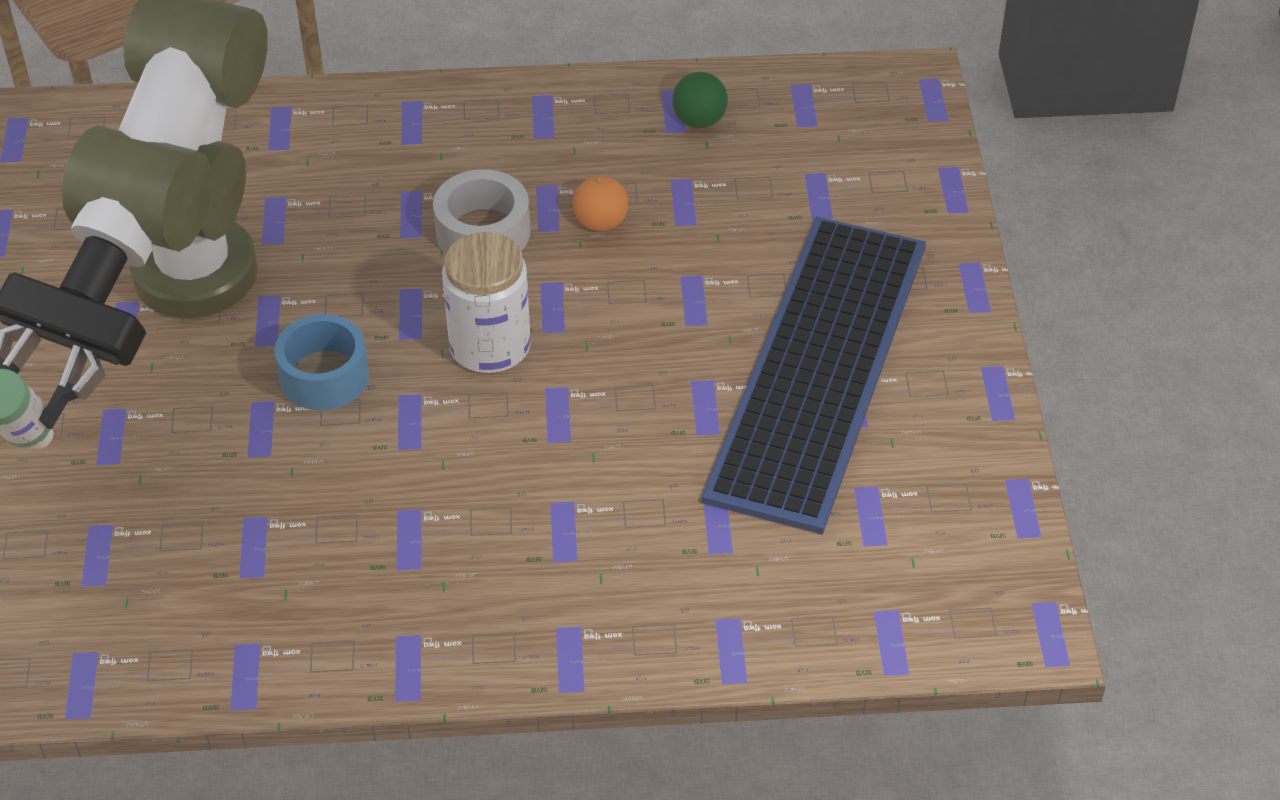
<question>From where this photo was taken, how far away is the ball at pixel [700, 99]?</question>
<answer>2.67 m</answer>
<question>Please determine how far apart the ball at pixel [700, 99] and the bottle at pixel [21, 413] are.</question>
<answer>0.90 m</answer>
<question>Tell me which of the bottle at pixel [21, 413] and pixel [821, 97] is more distant from the lens.</question>
<answer>pixel [821, 97]</answer>
<question>What's the camera's distance to pixel [10, 214]?</question>
<answer>2.63 m</answer>
<question>the depth at pixel [490, 349]?</question>
<answer>2.43 m</answer>
<question>Please report the distance between the lens and pixel [194, 227].</question>
<answer>2.35 m</answer>
<question>From this vantage point, how far off is pixel [253, 138]?</question>
<answer>2.71 m</answer>
